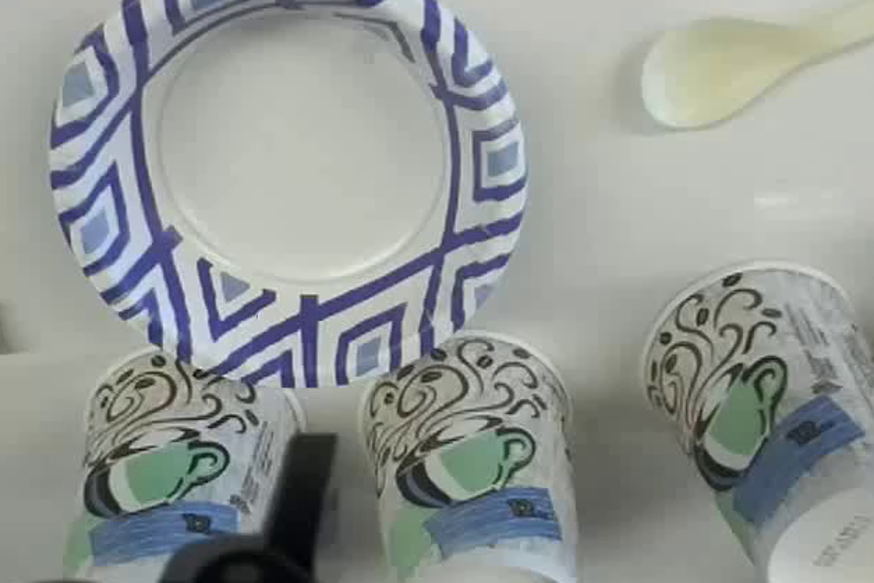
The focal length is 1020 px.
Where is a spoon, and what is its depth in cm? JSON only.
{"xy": [719, 57], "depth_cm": 33.7}
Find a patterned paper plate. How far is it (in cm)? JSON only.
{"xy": [304, 264], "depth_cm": 37.6}
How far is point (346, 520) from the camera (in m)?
0.451
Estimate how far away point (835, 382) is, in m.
0.336
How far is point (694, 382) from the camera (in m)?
0.371
